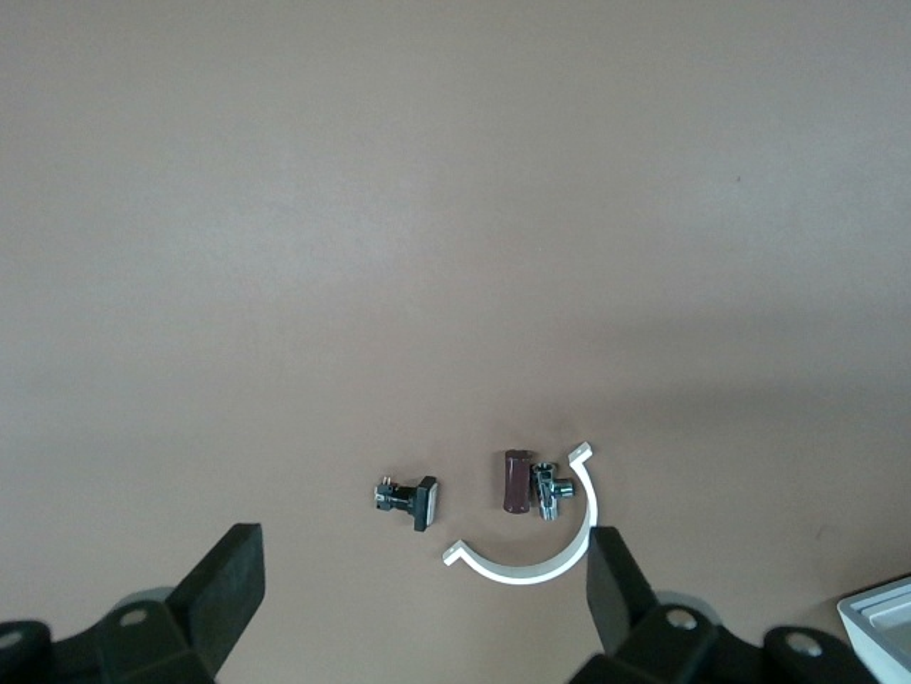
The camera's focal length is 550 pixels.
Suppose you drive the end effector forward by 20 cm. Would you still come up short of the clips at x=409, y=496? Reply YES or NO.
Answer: YES
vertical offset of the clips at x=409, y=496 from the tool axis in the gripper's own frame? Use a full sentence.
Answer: The up/down move of the end effector in its own frame that lines it up with the clips at x=409, y=496 is 13.1 cm down.
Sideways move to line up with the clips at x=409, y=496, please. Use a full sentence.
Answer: The side offset from the fingertips to the clips at x=409, y=496 works out to 4.4 cm left.
